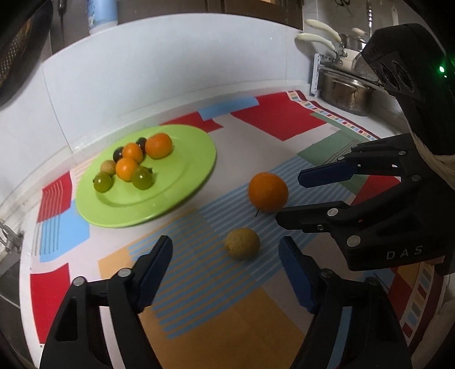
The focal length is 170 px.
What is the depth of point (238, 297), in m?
0.120
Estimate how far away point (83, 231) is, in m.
0.165
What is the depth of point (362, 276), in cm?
11.4
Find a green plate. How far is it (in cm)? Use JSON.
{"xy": [179, 173], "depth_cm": 21.9}
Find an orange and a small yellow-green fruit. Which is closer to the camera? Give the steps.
Orange: pixel (267, 191), depth: about 15.4 cm
Small yellow-green fruit: pixel (242, 242), depth: about 13.1 cm
Compare the depths: 13.1 < 15.4
Closer to the camera: small yellow-green fruit
